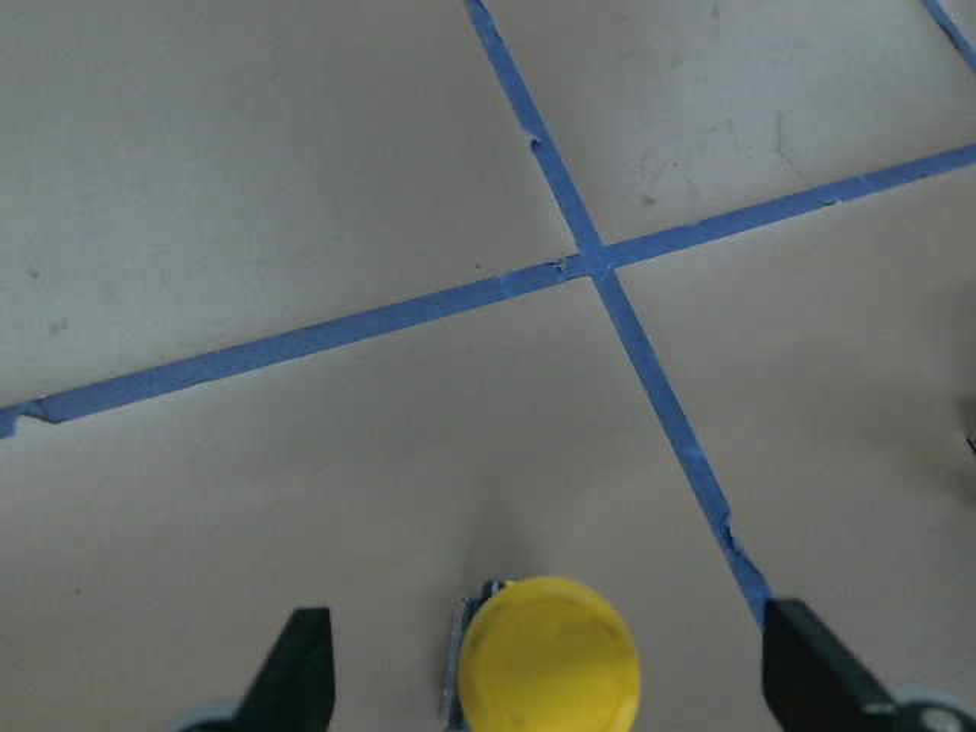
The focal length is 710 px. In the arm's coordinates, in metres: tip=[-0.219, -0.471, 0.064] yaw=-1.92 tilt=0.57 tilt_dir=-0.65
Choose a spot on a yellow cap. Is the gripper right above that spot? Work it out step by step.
Yellow cap: pixel (551, 664)
Where the gripper would land: (527, 627)
Gap right in the image ≈ 0.006 m
Gap up in the image ≈ -0.007 m
Image right, in the arm's axes = (cos(yaw), sin(yaw)) = (cos(-1.92), sin(-1.92)) = (-0.342, -0.940)
Image up, in the arm's axes = (-sin(yaw), cos(yaw)) = (0.940, -0.342)
Move = gap right * image right + gap up * image up = 0.006 * (-0.342, -0.940) + (-0.007) * (0.940, -0.342) = (-0.009, -0.003) m
Target = tip + move = (-0.219, -0.471) + (-0.009, -0.003) = (-0.228, -0.474) m
Length of the move = sqrt((-0.009)^2 + (-0.003)^2) = 0.009 m
Lined up (within 0.02 m)? 0.009 < 0.02, so yes
